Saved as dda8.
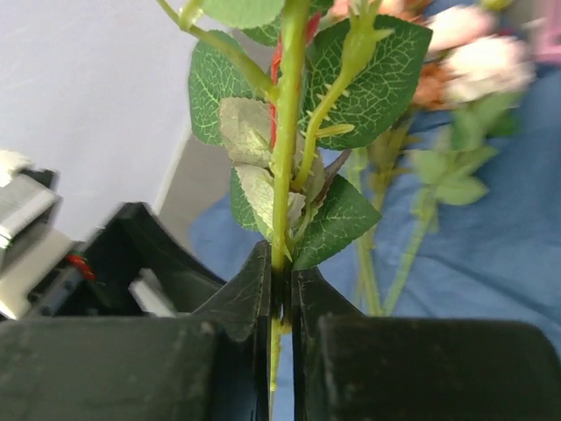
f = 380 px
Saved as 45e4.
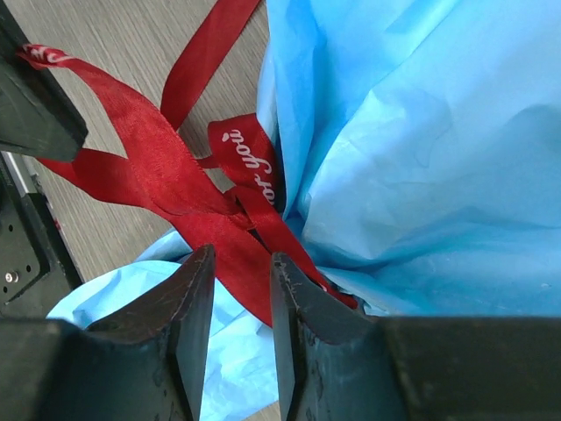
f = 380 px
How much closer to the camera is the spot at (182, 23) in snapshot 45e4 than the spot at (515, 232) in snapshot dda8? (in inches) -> 2.8 inches.
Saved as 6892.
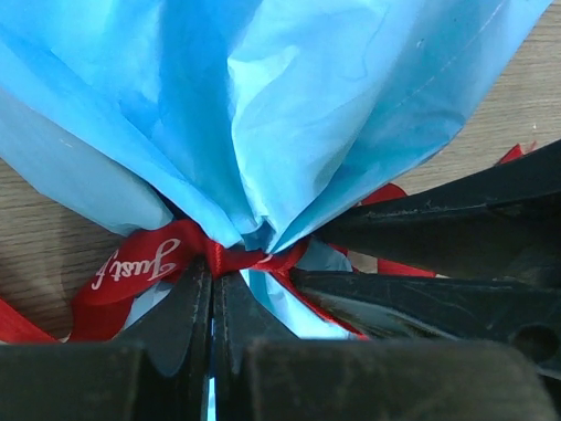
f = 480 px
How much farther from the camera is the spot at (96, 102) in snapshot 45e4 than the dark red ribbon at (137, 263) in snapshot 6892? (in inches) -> 5.4 inches.
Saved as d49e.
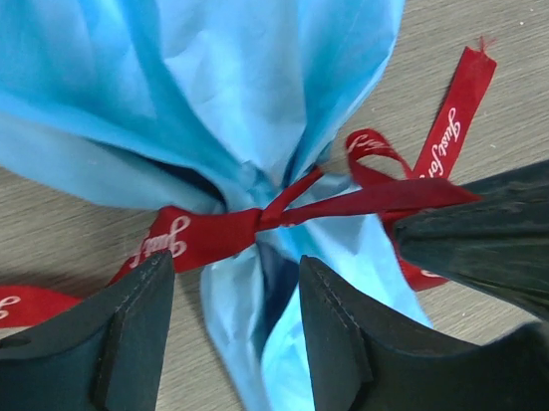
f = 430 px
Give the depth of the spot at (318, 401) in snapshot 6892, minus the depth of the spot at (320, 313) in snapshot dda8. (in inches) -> -1.9 inches.
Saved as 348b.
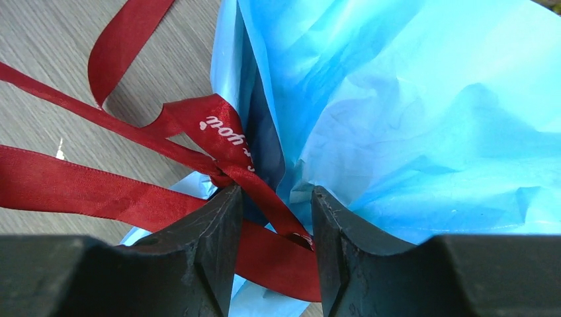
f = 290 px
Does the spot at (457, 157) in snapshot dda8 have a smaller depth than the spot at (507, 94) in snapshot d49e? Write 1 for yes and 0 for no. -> 0
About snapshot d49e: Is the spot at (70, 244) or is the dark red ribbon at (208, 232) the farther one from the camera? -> The spot at (70, 244).
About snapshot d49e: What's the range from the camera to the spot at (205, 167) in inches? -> 6.4 inches.
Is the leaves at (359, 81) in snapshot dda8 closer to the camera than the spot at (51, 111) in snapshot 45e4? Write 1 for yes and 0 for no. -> 1
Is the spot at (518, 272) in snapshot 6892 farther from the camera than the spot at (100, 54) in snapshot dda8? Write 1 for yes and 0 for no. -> 0
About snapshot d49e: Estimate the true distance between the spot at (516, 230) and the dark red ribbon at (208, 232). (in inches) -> 4.2 inches.
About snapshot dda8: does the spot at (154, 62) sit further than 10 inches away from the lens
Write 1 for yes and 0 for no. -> 1
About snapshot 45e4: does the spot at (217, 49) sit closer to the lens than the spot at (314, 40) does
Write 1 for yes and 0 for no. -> 0
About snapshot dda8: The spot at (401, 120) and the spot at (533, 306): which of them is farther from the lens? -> The spot at (401, 120).
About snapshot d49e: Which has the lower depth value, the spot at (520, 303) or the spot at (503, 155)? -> The spot at (520, 303).
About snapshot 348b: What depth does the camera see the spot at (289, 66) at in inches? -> 7.0 inches.
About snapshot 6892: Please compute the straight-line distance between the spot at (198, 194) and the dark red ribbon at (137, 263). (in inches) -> 1.3 inches.
